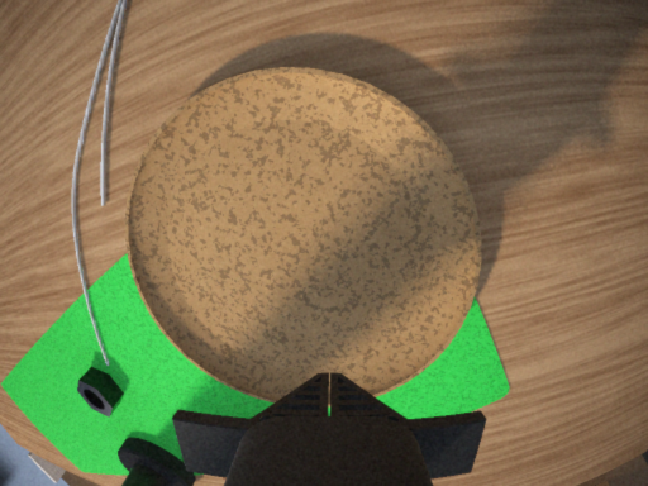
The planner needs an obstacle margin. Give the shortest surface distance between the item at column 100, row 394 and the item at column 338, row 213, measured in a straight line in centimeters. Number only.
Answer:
11.5
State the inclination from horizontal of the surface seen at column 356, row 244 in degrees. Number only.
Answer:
0
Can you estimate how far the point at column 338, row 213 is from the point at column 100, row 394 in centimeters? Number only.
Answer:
24.3
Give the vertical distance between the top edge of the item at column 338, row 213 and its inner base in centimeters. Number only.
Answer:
1.1
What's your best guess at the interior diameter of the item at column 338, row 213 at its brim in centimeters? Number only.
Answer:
17.8
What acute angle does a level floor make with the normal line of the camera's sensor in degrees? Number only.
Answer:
68
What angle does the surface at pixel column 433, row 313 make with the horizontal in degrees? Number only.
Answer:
21
